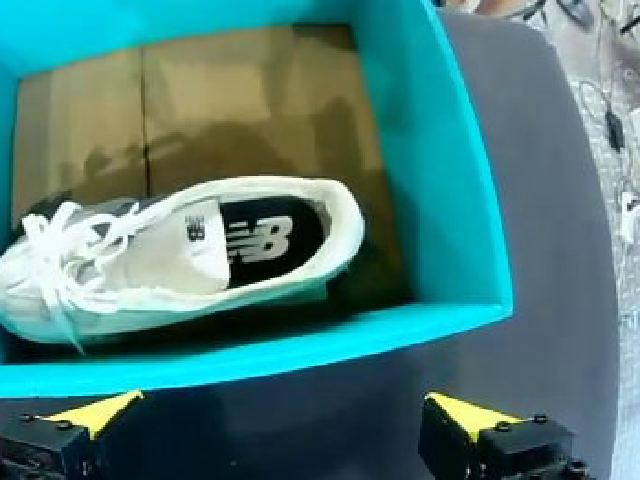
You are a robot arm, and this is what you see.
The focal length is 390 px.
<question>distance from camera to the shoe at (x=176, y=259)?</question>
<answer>0.219 m</answer>
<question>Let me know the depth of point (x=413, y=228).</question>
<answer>0.307 m</answer>
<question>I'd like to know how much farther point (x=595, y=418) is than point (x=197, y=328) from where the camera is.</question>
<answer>0.077 m</answer>
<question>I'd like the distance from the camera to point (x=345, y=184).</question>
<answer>0.336 m</answer>
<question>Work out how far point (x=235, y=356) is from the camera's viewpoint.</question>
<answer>0.178 m</answer>
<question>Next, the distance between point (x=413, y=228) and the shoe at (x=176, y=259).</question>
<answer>0.185 m</answer>
